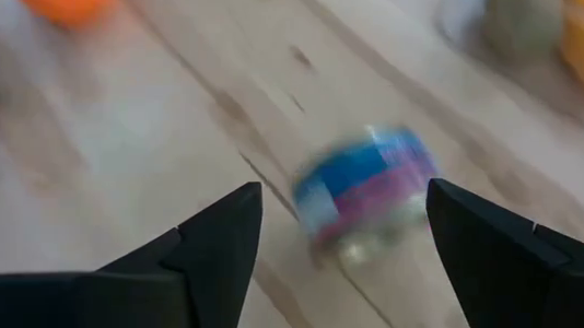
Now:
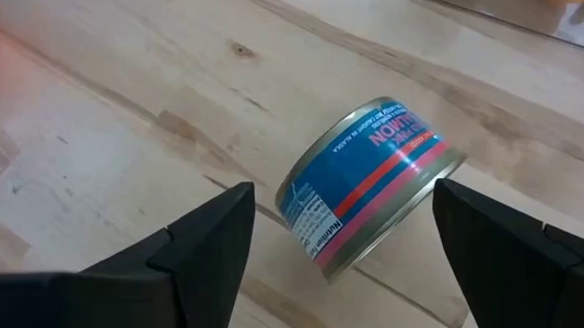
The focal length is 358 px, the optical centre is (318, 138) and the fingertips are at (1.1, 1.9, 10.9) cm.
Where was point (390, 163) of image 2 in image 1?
[391, 178]
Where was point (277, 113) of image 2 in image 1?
[311, 115]
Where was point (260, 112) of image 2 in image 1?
[298, 111]
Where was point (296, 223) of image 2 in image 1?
[304, 208]
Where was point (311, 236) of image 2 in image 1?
[312, 221]
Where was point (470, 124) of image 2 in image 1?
[480, 175]
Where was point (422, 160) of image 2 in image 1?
[418, 184]
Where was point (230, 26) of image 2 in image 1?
[299, 38]
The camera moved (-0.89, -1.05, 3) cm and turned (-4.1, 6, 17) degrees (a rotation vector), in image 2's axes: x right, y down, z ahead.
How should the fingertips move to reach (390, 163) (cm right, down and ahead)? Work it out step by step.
In image 1: (391, 178)
Lens distortion: small
Corrected for the turn = (391, 178) rotated by (4.1, -6, -17) degrees = (358, 135)
Shift in x = 358 − 390 = -32 px
Pixels from centre = 358 − 318 = 40 px
Depth = (focal length × move right − pixels from centre × move ahead) / shift = (358 × (-0.89) − 40 × 3) / (-32) = (-318.62 − 120) / (-32) = -438.62 / (-32) = 13.7 cm
Right of the camera = (x − centre x) × depth / focal length = (390 − 318) × 13.7 / 358 = 2.8 cm
Down from the camera = (y − centre y) × depth / focal length = (163 − 138) × 13.7 / 358 = 1.0 cm
Offset = (right, down, depth) − fingertips = (2.8, 1.0, 13.7) − (1.1, 1.9, 10.9) = (1.7, -0.9, 2.8) cm
Would the fingertips close on that exact spot? no
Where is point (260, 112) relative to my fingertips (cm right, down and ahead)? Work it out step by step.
In image 1: (298, 111)
Lens distortion: small, but the shift is too small to rely on once the turn is undone
Depth by eye ≈ 23.0 cm
Right of the camera = (x − centre x) × depth / focal length = (260 − 318) × 23.0 / 358 = -3.7 cm
Down from the camera = (y − centre y) × depth / focal length = (112 − 138) × 23.0 / 358 = -1.7 cm
Offset = (right, down, depth) − fingertips = (-3.7, -1.7, 23.0) − (1.1, 1.9, 10.9) = (-4.8, -3.6, 12.1) cm
Would the fingertips close on that exact spot? no
